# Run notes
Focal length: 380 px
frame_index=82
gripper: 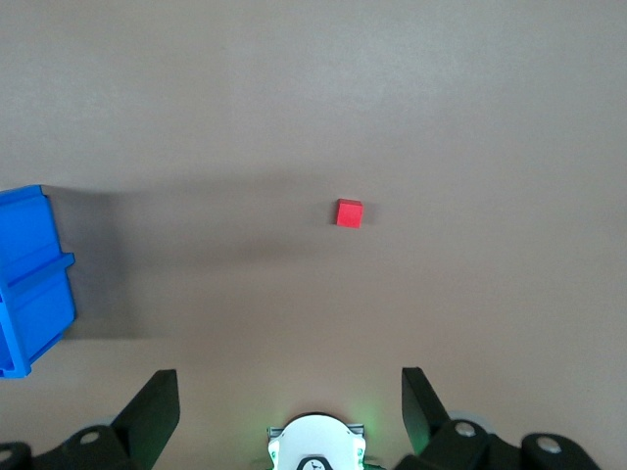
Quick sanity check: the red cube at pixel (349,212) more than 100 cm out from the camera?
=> no
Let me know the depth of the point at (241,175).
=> 58.8 cm
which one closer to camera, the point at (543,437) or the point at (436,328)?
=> the point at (543,437)
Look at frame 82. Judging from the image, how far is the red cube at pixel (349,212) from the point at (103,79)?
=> 40.9 cm
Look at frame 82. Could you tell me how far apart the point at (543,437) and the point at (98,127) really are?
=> 64.6 cm
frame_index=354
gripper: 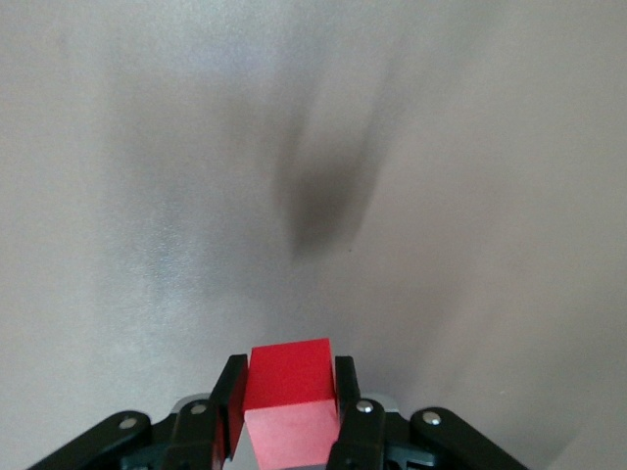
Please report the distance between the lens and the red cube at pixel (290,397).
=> 13.7 cm
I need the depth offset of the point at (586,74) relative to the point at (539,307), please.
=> -7.6 cm
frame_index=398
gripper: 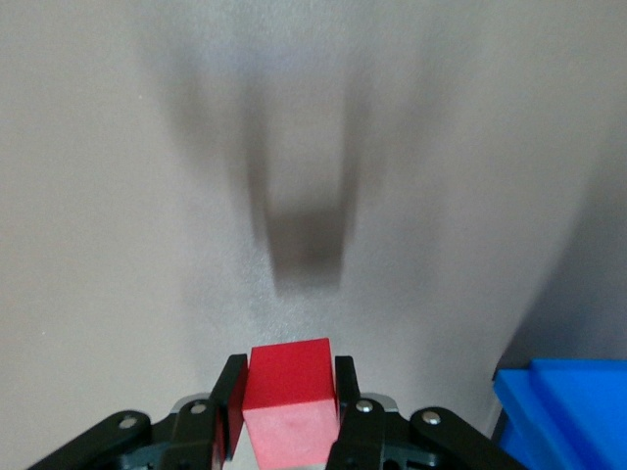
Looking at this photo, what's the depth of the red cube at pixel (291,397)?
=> 13.7 cm
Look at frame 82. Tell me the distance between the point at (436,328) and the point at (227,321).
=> 36.8 cm
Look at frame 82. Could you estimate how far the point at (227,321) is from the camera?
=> 66.6 cm
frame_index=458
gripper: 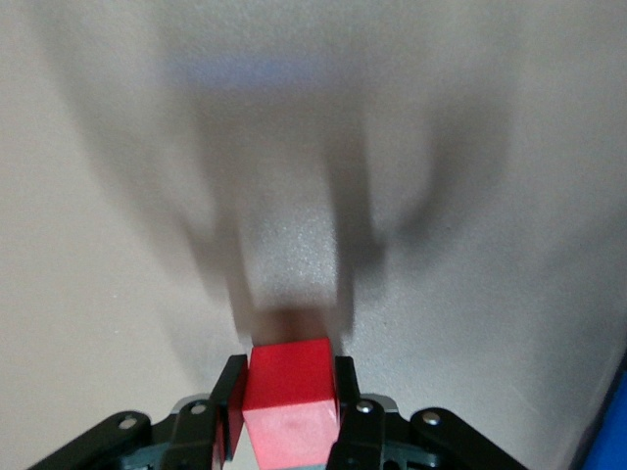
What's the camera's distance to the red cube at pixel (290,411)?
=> 13.4 cm
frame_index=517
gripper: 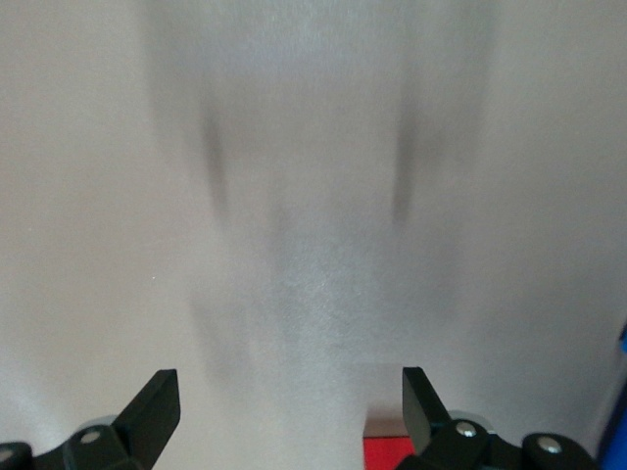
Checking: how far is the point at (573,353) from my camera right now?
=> 23.5 cm
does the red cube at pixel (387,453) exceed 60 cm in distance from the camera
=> no
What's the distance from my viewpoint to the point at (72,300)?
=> 23.1 cm
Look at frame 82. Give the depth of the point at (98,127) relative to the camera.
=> 56.8 cm
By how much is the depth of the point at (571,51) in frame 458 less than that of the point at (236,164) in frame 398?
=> 7.1 cm
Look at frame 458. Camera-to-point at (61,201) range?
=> 13.9 cm
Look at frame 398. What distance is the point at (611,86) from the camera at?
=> 17.4 cm
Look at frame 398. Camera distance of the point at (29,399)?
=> 24.2 cm
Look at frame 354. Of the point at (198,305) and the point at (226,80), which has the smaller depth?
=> the point at (226,80)
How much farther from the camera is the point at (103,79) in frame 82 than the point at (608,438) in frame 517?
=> 28.6 cm
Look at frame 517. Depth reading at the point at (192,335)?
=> 23.8 cm
